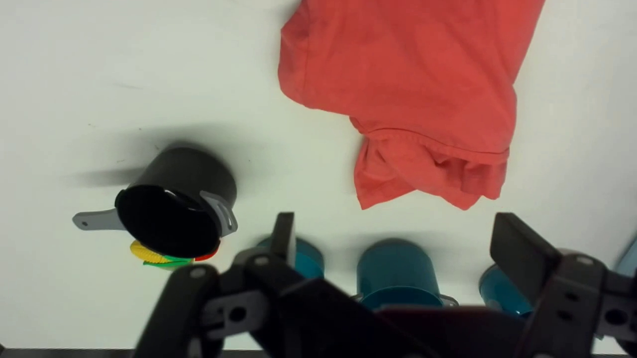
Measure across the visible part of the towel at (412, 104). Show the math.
Physical span: about 18.6 cm
Edges: (303, 104), (515, 104)
Span in pixels = 515 - 303 = 212 px
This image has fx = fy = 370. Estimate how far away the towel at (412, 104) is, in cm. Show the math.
Depth = focal length * physical span / span in pixels = 370 * 18.6 / 212 = 32.5 cm
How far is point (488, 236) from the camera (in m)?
0.503
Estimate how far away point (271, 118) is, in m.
0.406
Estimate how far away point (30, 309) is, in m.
0.703
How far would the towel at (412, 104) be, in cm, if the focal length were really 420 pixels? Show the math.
Depth = focal length * physical span / span in pixels = 420 * 18.6 / 212 = 36.8 cm
